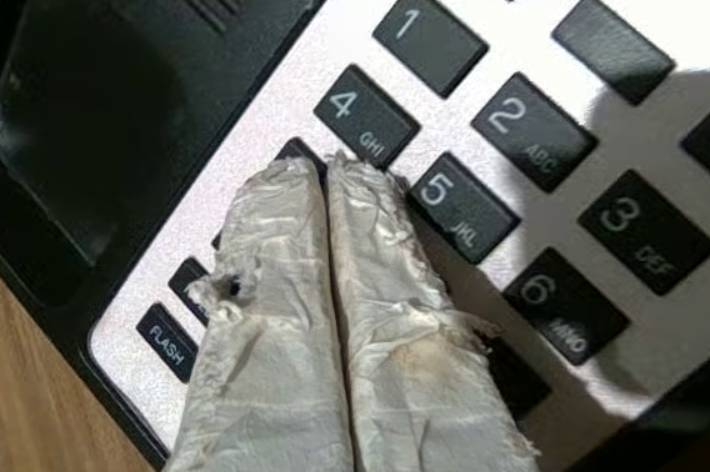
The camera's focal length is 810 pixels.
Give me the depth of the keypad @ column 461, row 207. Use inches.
4.7 inches
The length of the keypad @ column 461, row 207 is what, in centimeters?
1.5 centimeters
